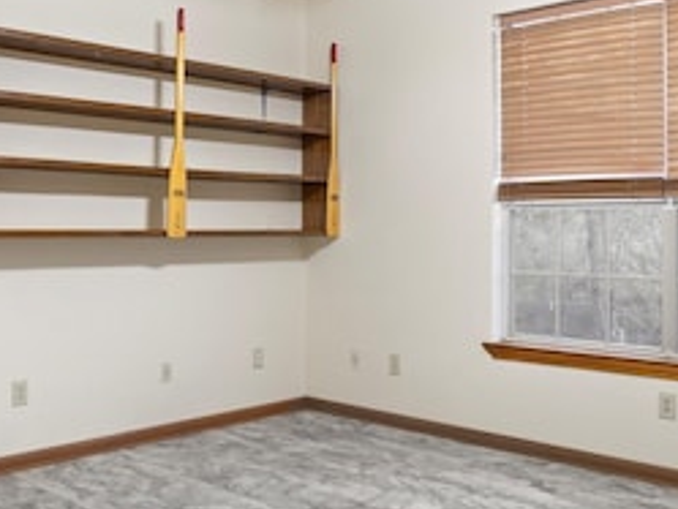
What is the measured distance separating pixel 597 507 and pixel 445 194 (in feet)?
5.94

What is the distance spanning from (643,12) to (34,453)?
3543 millimetres

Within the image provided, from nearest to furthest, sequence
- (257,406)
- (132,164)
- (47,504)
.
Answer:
(47,504)
(132,164)
(257,406)

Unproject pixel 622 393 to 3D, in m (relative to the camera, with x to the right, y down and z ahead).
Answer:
(1.31, 0.64, 4.10)

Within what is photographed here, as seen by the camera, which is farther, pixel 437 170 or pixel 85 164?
pixel 437 170

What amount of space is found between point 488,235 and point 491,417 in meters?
0.95

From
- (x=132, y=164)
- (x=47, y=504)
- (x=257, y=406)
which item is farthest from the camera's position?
(x=257, y=406)

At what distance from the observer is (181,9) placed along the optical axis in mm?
4565

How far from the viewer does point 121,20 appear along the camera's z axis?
4424 mm

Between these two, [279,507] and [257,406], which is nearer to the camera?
[279,507]

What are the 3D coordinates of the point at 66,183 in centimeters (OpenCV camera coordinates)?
(-135, -35, 417)

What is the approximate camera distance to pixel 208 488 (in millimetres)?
3793

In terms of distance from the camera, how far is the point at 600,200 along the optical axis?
13.8ft

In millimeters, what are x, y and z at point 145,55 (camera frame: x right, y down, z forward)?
(-958, -981, 4174)

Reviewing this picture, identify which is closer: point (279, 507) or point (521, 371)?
point (279, 507)

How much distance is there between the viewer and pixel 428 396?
15.8 ft

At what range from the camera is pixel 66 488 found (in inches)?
148

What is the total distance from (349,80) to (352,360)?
1681mm

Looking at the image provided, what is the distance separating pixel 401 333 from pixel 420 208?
72 centimetres

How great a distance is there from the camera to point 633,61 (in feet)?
13.3

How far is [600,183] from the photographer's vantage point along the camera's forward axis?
417 cm

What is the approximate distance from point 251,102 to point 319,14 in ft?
2.53

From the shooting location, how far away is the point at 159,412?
4.66m
